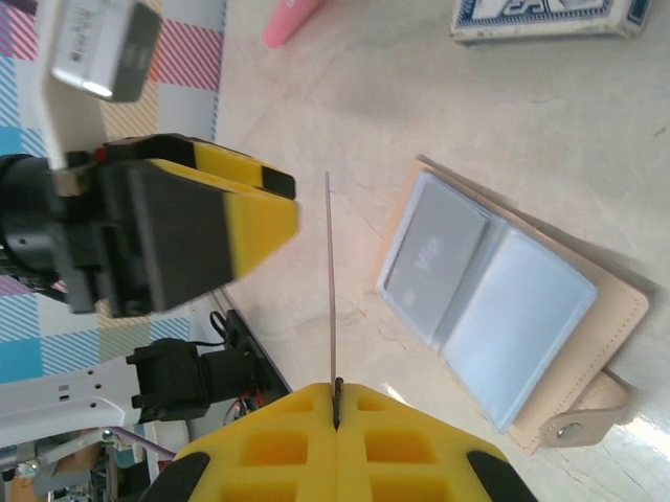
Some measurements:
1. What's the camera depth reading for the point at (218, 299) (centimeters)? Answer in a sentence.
Its depth is about 66.0cm.
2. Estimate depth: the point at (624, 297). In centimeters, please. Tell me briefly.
Depth: 17.8cm.
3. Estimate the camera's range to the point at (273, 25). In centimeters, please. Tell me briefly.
About 39.7cm.
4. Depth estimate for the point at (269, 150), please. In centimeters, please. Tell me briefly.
Roughly 47.3cm.
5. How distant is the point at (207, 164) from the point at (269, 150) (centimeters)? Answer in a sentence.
My estimate is 24.9cm.
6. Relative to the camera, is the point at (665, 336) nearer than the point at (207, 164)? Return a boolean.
True
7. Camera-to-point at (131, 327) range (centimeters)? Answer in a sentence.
It's 75.7cm away.
